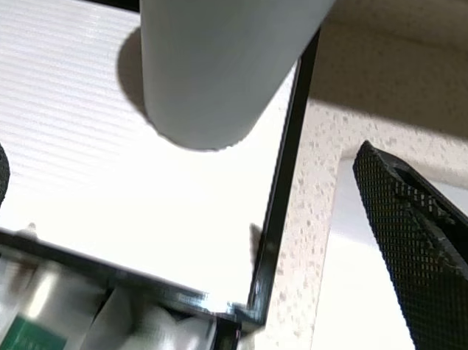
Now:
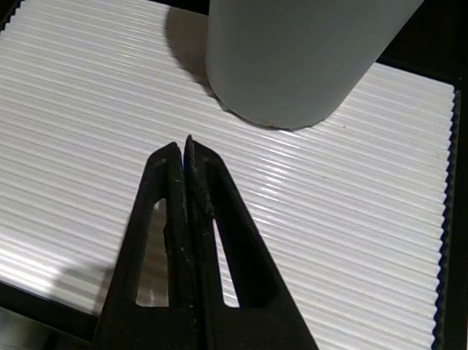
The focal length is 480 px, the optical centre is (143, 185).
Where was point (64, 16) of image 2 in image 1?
out of view
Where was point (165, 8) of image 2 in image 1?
[82, 4]
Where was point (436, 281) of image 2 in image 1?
[267, 199]
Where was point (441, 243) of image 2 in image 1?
[274, 172]
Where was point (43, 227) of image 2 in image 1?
out of view
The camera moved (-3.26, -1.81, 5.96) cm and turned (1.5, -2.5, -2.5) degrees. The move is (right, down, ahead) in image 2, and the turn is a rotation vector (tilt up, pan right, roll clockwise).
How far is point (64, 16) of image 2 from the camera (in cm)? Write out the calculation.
In image 1: out of view, so can't triangulate
Depth ≈ 21.9 cm
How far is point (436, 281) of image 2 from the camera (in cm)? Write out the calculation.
In image 1: (267, 199)
Lens distortion: small
Without the rotation = (267, 199) rotated by (-1.5, 2.5, 2.5) degrees = (289, 218)
Shift in x = 289 − 436 = -147 px
Pixels from centre = 289 − 143 = 146 px
Depth = (focal length × move right − pixels from centre × move ahead) / shift = (480 × (-3.26) − 146 × 5.96) / (-147) = (-1564.8 − 870.16) / (-147) = -2434.96 / (-147) = 16.6 cm
